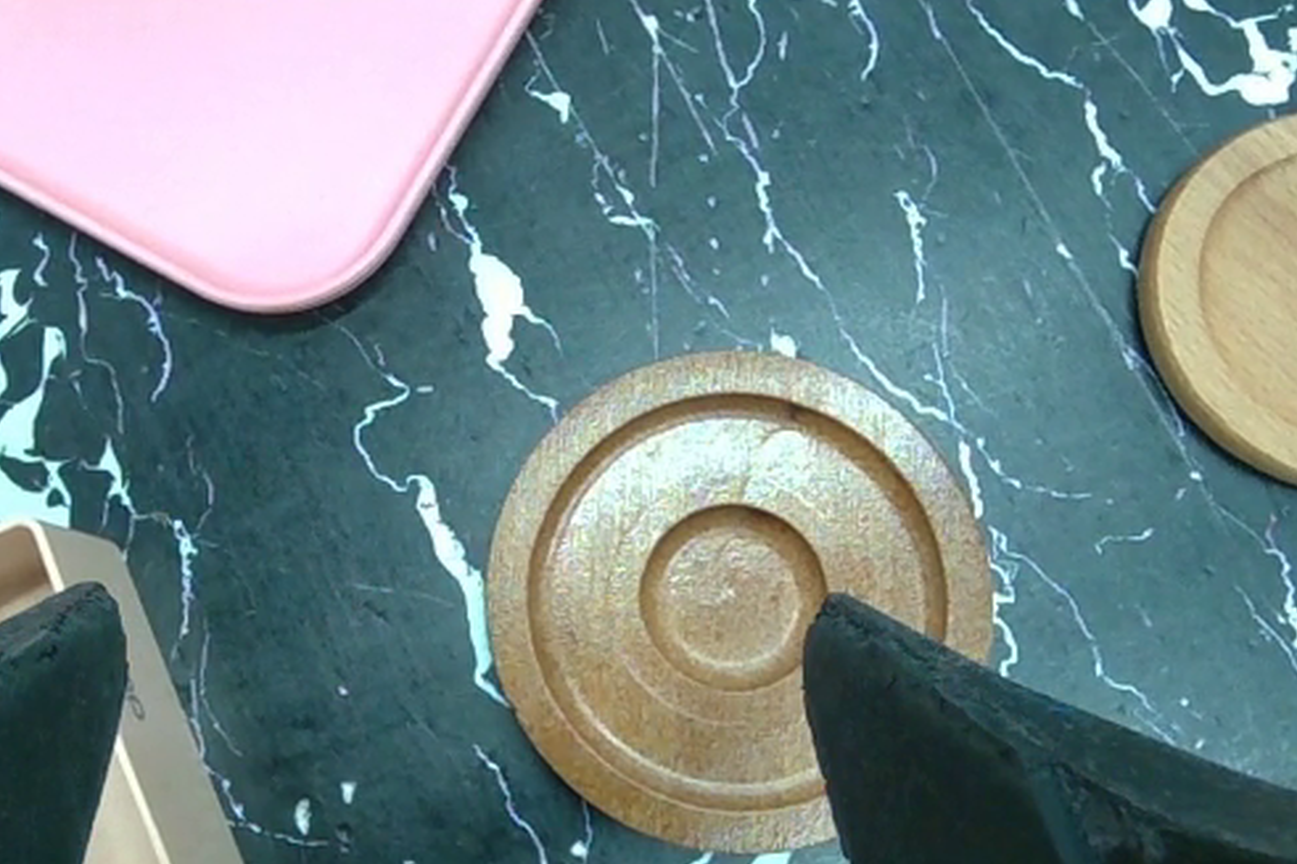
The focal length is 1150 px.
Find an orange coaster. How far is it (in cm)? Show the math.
Position in the image: (727, 492)
Opposite edges: (568, 779), (884, 403)
Size in the image = √((884 − 568)² + (779 − 403)²) = 491 px
True size ≈ 10.8 cm
Distance from the camera = focal length × true size ÷ size in the image = 1150 × 10.8 ÷ 491 = 25.3 cm
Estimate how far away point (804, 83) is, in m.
0.278
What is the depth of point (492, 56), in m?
0.274
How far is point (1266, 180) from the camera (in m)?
0.259
